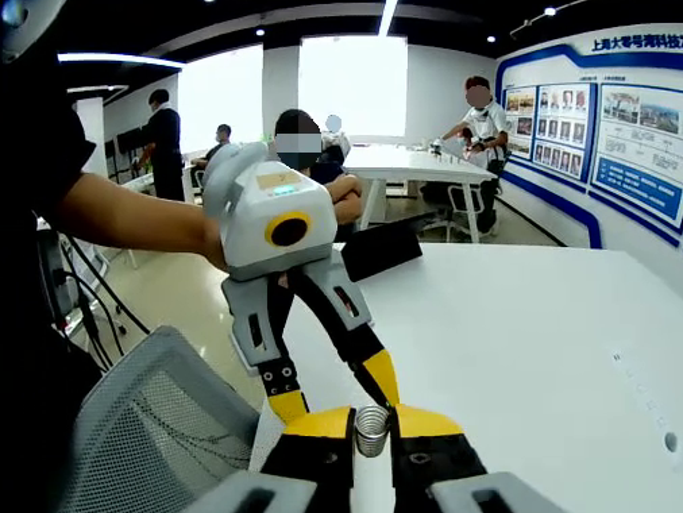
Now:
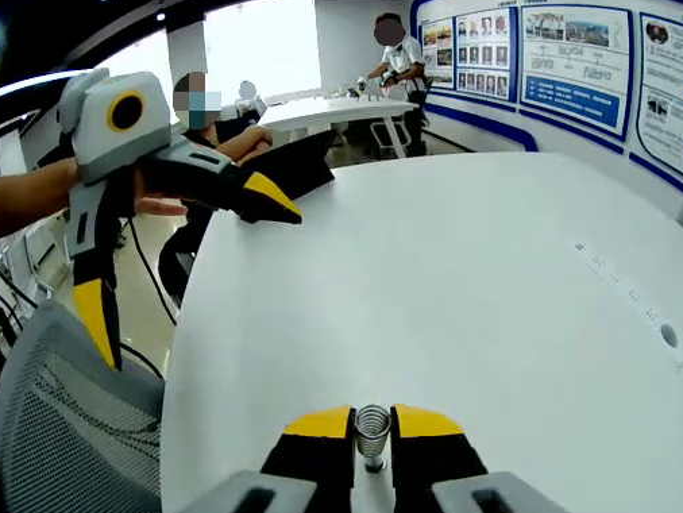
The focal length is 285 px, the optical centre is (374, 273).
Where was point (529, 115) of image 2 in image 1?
[597, 198]
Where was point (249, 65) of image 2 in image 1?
[338, 98]
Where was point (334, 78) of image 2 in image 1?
[417, 129]
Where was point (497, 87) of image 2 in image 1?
[571, 164]
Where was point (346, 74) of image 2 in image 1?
[429, 127]
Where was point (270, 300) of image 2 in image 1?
hidden
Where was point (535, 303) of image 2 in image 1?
[570, 404]
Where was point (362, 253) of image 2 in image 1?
[444, 338]
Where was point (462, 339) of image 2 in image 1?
[510, 425]
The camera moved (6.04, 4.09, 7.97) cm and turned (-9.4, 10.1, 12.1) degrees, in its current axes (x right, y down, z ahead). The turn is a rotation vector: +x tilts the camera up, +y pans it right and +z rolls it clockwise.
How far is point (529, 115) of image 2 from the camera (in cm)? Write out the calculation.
Same point in image 1: (597, 198)
Lens distortion: too large to triangulate
Depth ≈ 206.0 cm
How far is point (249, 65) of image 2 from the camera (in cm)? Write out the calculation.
Same point in image 1: (338, 98)
Lens distortion: too large to triangulate
Depth ≈ 305.4 cm
